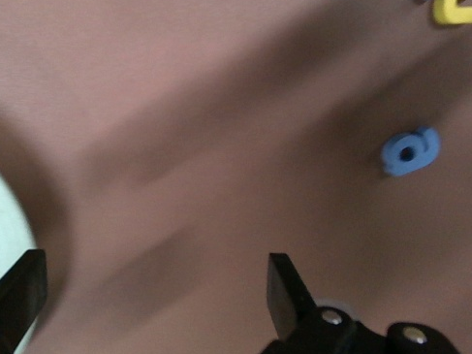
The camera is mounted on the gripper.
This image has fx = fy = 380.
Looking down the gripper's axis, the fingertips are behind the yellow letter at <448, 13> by 59 millimeters.
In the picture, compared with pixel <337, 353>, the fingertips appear higher.
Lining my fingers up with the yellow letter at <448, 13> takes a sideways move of 162 millimeters right.
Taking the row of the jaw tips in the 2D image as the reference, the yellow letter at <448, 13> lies above it.
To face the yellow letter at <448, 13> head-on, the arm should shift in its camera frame up.
